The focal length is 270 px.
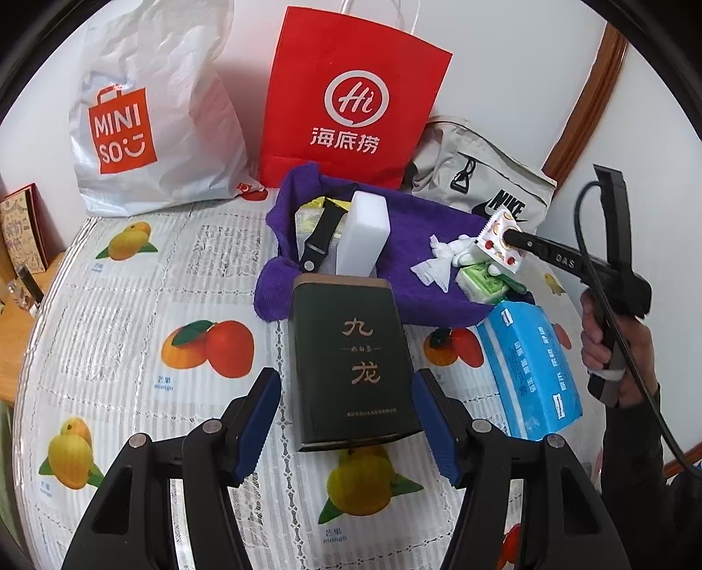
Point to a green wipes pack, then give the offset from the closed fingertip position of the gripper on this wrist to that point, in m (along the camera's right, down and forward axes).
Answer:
[487,285], offset (0.176, -0.059, 0.172)

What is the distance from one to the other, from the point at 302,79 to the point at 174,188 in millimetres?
202

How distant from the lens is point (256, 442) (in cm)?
8.1

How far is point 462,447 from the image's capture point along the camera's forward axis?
68 mm

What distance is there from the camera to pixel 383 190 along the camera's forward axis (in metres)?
0.368

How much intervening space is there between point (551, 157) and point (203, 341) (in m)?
0.870

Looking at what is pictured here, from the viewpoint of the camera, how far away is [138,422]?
14.7 cm

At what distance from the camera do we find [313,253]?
0.911ft

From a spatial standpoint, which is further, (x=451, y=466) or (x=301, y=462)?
(x=301, y=462)

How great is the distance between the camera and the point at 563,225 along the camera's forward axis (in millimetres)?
549

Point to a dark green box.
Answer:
(351, 355)

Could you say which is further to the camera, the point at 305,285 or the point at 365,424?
the point at 305,285

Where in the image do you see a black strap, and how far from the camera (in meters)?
(320, 237), 0.283 meters

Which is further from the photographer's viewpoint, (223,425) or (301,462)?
(301,462)

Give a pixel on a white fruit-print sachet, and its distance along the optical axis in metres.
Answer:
(500, 241), 0.274 metres

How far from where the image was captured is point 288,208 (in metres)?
0.291

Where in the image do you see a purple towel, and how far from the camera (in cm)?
(417, 237), 37.4 cm

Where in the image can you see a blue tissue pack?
(531, 368)

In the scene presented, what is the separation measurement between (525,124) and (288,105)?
562mm

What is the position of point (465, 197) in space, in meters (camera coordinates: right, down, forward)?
(0.199, -0.181, 0.396)

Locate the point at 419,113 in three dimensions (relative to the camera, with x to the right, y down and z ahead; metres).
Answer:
(0.104, -0.272, 0.302)

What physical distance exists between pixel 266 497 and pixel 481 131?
540 millimetres

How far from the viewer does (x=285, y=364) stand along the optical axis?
216 millimetres
